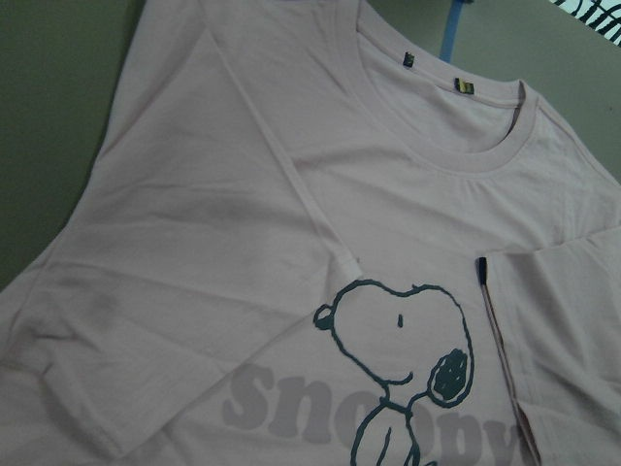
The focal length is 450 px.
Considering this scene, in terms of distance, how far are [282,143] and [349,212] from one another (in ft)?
0.205

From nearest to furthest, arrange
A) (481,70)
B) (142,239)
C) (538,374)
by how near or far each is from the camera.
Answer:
(142,239) → (538,374) → (481,70)

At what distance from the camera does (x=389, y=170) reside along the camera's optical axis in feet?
1.036

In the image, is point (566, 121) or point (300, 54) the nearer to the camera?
point (300, 54)

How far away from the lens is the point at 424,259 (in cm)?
31.3

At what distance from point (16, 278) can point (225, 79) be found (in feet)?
0.531

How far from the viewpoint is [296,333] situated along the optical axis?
0.268m

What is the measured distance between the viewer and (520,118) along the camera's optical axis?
0.372 metres

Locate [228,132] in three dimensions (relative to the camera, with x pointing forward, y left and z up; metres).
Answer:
(0.277, 0.051, 0.063)

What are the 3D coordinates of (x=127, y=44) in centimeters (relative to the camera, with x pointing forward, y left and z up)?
(26.3, 10.7, 11.2)

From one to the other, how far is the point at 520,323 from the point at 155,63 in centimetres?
30.4

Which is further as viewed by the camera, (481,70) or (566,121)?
(566,121)

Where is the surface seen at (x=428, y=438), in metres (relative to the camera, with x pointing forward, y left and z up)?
(0.287, -0.075, -0.129)

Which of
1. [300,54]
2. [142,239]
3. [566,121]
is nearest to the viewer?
[142,239]

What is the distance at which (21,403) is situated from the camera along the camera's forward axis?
0.211 m

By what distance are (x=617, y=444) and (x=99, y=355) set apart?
37.4 cm

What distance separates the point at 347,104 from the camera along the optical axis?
313 mm

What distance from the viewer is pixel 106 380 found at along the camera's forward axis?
225 millimetres

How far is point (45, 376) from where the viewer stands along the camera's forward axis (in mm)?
216

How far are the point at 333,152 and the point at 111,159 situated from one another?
0.136m

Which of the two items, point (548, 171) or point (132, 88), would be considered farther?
point (548, 171)

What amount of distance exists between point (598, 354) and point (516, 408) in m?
0.097

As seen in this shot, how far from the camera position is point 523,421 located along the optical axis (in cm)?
31.6
